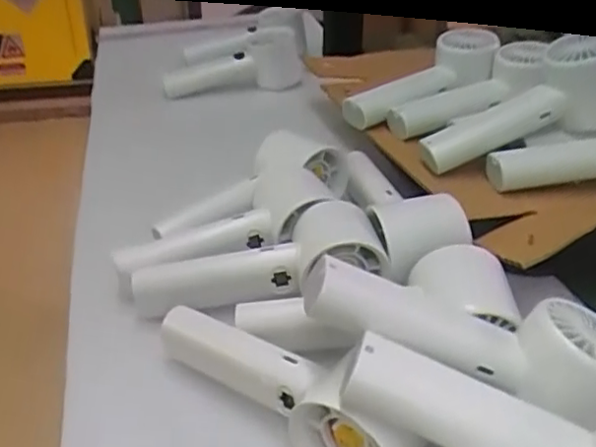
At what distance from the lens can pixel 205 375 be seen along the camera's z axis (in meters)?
0.358

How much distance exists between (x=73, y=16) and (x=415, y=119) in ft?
4.183

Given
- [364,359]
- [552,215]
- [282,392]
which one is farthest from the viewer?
[552,215]

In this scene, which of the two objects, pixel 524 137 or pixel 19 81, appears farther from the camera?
pixel 19 81

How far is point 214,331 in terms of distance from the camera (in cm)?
35.7

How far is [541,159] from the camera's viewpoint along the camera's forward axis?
47.0cm

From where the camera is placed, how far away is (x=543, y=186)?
45.5 cm

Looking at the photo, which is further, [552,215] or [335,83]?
[335,83]

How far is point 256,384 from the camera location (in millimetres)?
329

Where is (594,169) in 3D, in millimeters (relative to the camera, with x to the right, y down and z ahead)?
(220, -40, 466)

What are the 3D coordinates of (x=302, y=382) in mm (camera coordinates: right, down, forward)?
(2, 80, 315)

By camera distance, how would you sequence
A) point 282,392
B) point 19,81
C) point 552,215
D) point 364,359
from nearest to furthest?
point 364,359, point 282,392, point 552,215, point 19,81

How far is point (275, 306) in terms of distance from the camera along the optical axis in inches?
14.57

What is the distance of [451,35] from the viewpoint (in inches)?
23.62

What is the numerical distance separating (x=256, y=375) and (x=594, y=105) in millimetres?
328

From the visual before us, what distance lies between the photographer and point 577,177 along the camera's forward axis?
1.548ft

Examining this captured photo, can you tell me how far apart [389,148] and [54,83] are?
4.998 feet

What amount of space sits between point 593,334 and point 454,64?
1.200 ft

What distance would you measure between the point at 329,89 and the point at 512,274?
31.0 centimetres

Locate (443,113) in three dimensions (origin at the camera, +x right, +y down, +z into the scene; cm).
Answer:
(13.4, -10.1, 57.6)

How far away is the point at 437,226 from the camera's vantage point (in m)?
0.425

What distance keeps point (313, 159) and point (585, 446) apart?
0.298m

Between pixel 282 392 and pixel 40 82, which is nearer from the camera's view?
pixel 282 392
